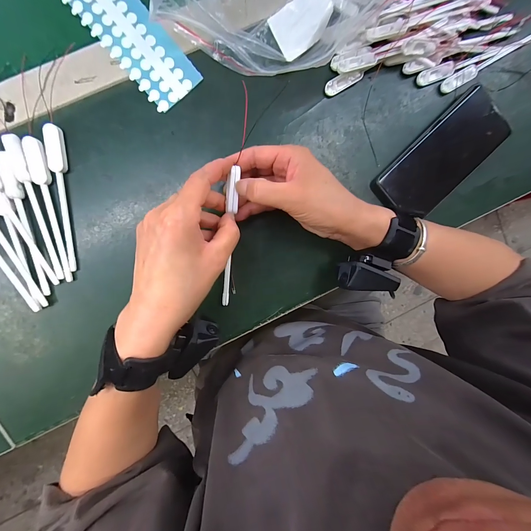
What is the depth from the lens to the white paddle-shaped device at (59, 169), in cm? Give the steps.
Opposite edges: (50, 122), (74, 272)
Real size across the view ≈ 15.6 cm
Size in the image = sqrt((74 - 50)^2 + (272 - 122)^2) = 152 px
Focal length ≈ 250 px
Depth = focal length * real size / size in the image = 250 * 15.6 / 152 = 25.7 cm
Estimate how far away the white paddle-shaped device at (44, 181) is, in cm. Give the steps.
Opposite edges: (30, 135), (70, 281)
Real size across the view ≈ 15.5 cm
Size in the image = sqrt((70 - 30)^2 + (281 - 135)^2) = 151 px
Depth = focal length * real size / size in the image = 250 * 15.5 / 151 = 25.7 cm
